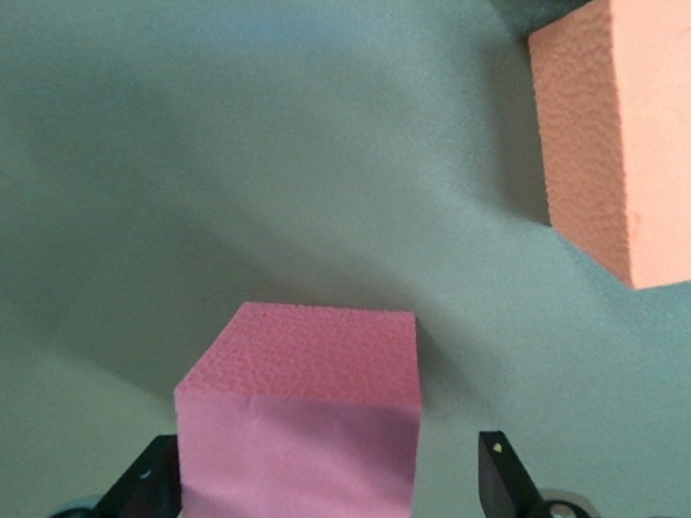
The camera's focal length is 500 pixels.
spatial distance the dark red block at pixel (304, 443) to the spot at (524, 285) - 9.0 cm
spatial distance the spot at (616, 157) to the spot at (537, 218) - 6.0 cm
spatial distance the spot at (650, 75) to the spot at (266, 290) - 12.6 cm
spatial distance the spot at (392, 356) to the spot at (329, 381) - 2.1 cm
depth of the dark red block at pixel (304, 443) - 11.9 cm
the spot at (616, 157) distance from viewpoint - 9.9 cm
